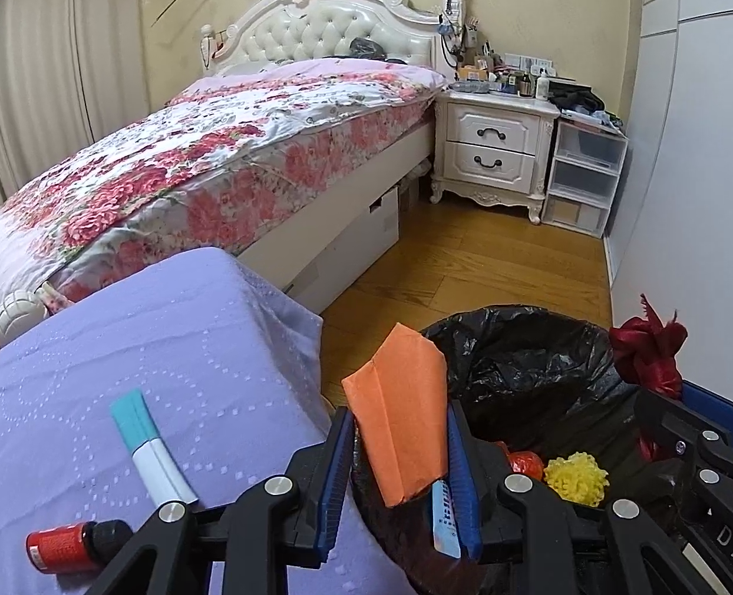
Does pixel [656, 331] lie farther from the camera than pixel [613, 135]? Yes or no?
No
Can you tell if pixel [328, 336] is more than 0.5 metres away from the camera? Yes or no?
Yes
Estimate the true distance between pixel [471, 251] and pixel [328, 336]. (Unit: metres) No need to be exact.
About 0.7 metres
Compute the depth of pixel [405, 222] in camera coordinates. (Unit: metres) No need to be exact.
About 1.6 metres
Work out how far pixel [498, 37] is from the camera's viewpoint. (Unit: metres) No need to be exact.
About 1.4 metres
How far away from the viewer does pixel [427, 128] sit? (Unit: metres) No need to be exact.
About 1.5 metres
